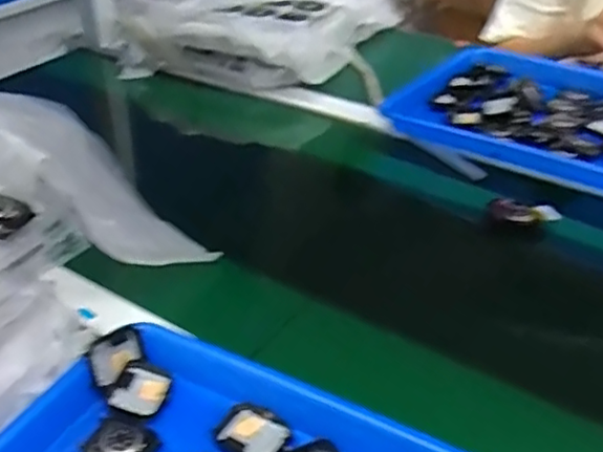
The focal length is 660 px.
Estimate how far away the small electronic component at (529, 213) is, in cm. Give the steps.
Endpoints: (487, 207), (561, 219)
Actual size ≈ 7.0 cm
Size in the image = √((561 - 487)² + (219 - 207)²) = 75 px
Distance = focal length · actual size / size in the image = 660 · 7.0 / 75 = 61.6 cm
